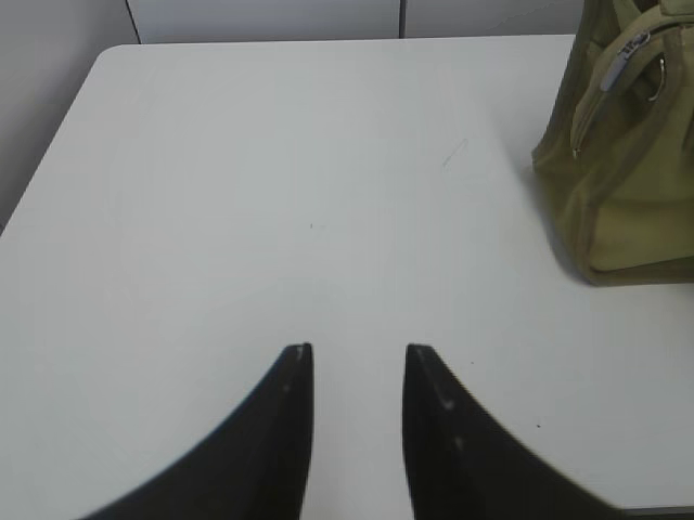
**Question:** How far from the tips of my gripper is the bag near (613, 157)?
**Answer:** Roughly 12.4 in

